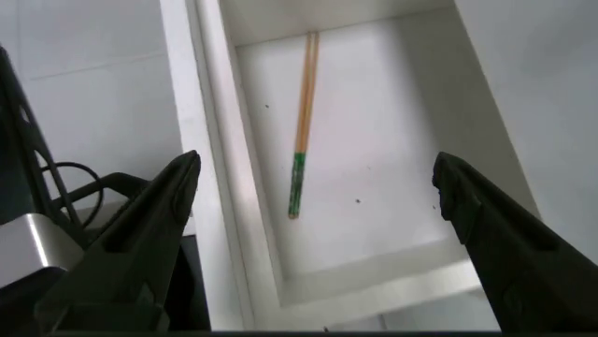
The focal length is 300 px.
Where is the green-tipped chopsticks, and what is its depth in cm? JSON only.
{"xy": [303, 122], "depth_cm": 36.6}
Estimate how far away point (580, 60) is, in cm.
13.2
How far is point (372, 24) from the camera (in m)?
0.390
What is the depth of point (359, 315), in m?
0.195
